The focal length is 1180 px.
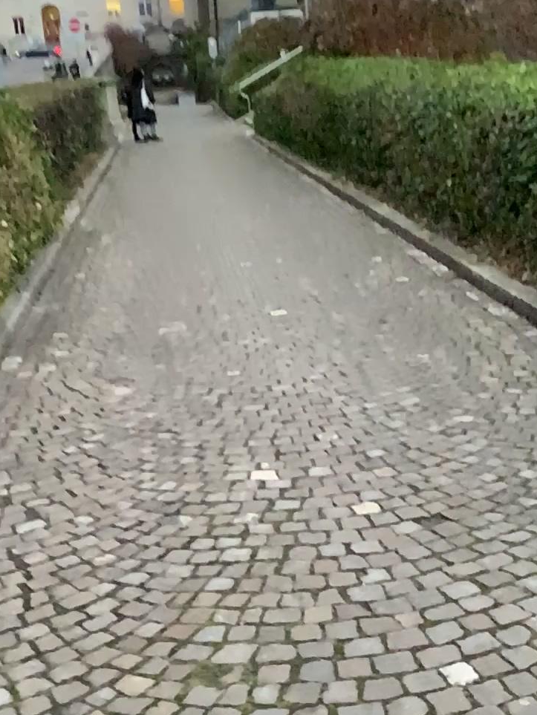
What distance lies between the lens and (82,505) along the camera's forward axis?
4285 millimetres

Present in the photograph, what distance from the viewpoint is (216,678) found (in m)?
2.95

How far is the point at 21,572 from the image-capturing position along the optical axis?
3.73m

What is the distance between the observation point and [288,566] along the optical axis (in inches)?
141

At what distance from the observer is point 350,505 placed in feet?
13.2

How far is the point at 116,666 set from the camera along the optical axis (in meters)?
3.06

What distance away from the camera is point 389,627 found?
3109 mm

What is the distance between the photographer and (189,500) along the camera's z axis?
4236 millimetres

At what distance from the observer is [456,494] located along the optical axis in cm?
403
